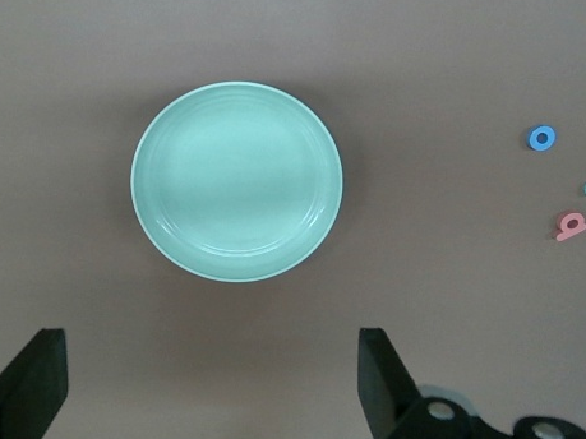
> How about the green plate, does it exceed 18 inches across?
No.
